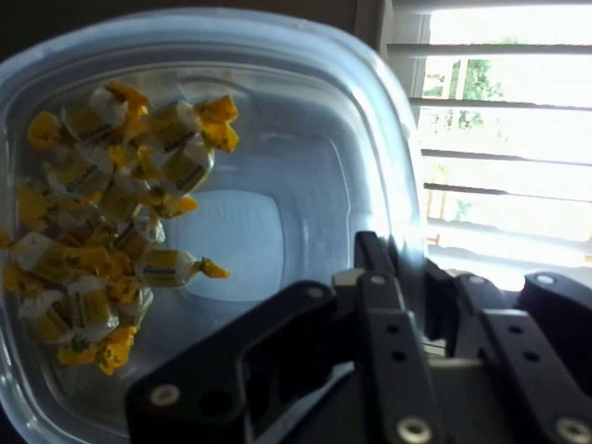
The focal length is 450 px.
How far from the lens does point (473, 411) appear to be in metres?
0.082

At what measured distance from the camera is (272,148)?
8.50 inches

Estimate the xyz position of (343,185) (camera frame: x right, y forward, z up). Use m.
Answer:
(0.022, 0.206, 0.016)

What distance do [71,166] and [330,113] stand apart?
10.9 centimetres

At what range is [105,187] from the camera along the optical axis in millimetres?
190

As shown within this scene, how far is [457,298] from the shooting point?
120 millimetres

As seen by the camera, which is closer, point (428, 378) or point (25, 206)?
point (428, 378)

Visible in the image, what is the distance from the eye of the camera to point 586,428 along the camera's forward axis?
0.068 metres

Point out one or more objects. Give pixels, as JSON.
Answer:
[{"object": "clear bowl", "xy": [308, 154]}]

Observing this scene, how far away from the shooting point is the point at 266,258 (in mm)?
241

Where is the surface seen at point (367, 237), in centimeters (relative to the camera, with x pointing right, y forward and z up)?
(2.6, 16.0, -0.6)

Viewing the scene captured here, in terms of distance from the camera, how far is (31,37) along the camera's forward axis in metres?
0.294

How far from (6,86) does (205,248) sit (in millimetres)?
111

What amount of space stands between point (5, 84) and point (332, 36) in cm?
12.3

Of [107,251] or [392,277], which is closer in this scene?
[392,277]

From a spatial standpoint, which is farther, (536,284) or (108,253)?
(108,253)

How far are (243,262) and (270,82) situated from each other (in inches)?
3.79

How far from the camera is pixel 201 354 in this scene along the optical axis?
0.317 ft
